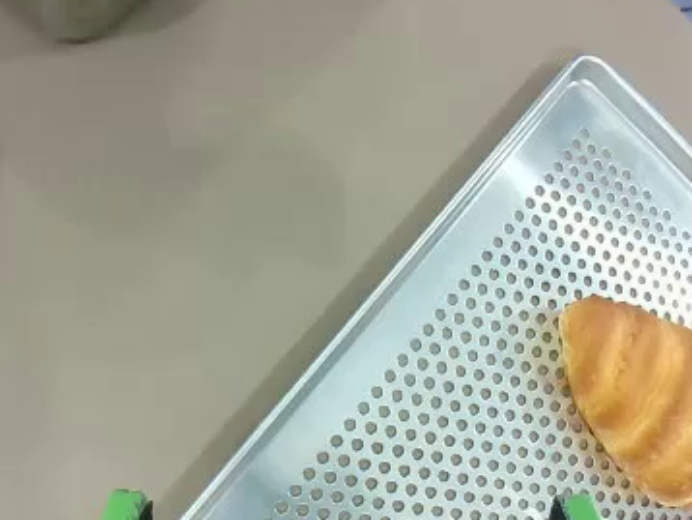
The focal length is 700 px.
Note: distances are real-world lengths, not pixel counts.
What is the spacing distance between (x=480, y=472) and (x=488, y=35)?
0.639 ft

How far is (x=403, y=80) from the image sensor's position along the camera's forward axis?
29.7 cm

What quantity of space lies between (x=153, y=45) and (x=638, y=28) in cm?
24.1

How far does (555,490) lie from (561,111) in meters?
0.169

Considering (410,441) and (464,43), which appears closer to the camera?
(410,441)

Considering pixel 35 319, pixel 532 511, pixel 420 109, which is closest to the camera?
pixel 35 319

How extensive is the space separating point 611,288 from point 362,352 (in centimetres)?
11.7

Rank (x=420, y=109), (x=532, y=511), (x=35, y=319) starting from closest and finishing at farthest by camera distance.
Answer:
1. (x=35, y=319)
2. (x=532, y=511)
3. (x=420, y=109)

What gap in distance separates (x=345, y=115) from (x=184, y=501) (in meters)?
0.167

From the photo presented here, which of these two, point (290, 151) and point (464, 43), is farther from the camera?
point (464, 43)

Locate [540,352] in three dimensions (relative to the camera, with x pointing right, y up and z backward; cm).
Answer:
(8.1, -3.8, -28.3)

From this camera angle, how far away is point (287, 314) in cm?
26.6

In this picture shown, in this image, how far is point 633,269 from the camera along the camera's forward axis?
300mm

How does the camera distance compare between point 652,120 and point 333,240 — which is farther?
point 652,120

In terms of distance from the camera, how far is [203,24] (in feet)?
0.935

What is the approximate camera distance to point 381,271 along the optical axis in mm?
277

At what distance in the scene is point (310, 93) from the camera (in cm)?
28.8

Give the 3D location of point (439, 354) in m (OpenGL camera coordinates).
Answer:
(0.037, -0.037, -0.274)

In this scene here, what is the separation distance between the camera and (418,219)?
0.935 ft

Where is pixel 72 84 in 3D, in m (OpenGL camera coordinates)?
(-0.113, 0.073, -0.269)

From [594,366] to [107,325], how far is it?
18.7cm

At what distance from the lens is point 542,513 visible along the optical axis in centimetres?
26.9

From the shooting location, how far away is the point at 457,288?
0.920ft
